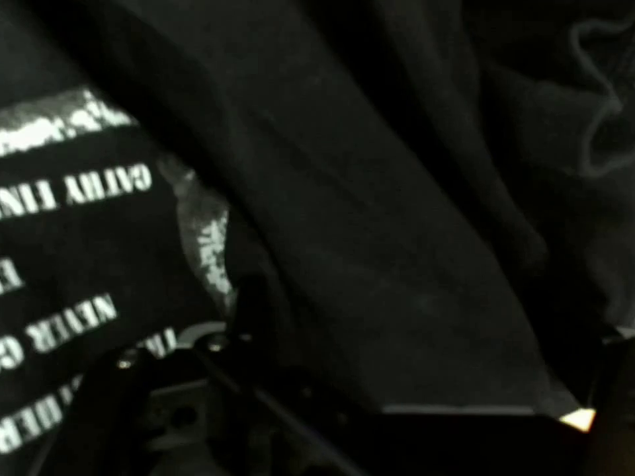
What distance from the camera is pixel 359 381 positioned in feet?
0.490

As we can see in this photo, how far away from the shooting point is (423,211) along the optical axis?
13.6 centimetres

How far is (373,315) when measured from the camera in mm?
142

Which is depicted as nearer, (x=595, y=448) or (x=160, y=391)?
(x=595, y=448)

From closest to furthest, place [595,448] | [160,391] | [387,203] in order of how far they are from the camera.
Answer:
[595,448]
[160,391]
[387,203]

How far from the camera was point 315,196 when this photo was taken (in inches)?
5.27

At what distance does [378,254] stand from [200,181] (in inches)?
2.17

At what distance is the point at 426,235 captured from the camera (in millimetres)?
138

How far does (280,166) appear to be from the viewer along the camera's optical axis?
0.131 metres

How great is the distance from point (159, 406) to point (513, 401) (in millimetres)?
107

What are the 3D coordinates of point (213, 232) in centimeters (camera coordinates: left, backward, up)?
(3.0, -13.9, 0.2)

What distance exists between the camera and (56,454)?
78mm

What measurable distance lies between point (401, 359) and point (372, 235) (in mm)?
40

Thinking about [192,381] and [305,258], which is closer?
[192,381]

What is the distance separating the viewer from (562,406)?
154 mm

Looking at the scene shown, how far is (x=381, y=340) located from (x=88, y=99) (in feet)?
0.344

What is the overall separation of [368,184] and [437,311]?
0.043 m

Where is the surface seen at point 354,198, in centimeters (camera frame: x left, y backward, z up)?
(-1.0, -13.4, 1.1)

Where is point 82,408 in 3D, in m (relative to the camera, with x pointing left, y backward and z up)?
(0.043, -0.088, -0.031)

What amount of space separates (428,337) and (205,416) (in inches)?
2.69

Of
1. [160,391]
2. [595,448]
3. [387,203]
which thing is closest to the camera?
[595,448]

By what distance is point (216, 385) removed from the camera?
0.351 feet

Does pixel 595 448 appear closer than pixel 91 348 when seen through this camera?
Yes
